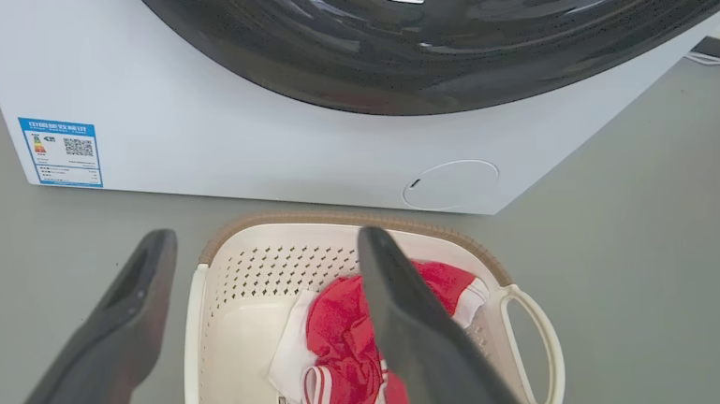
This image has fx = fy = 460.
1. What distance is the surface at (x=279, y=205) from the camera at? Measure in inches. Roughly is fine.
22 inches
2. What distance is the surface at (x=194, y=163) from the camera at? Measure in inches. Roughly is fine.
18 inches
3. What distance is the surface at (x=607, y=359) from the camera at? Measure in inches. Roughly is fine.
25 inches
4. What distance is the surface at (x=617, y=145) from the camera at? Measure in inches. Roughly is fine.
36 inches
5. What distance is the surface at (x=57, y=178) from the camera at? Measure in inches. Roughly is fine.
18 inches
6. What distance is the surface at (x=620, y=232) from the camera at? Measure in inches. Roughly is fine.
31 inches
